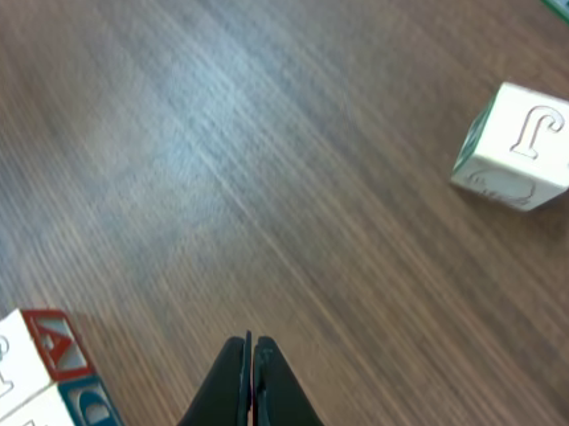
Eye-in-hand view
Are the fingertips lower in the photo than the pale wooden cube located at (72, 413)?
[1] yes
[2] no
2
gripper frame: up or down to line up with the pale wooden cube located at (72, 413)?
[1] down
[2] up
1
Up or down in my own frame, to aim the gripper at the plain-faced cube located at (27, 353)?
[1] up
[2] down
2
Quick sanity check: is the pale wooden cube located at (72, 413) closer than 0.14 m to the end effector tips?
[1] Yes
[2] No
1
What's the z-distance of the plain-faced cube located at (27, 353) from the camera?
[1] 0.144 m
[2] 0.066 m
1
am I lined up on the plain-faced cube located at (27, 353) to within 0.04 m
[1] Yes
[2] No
2
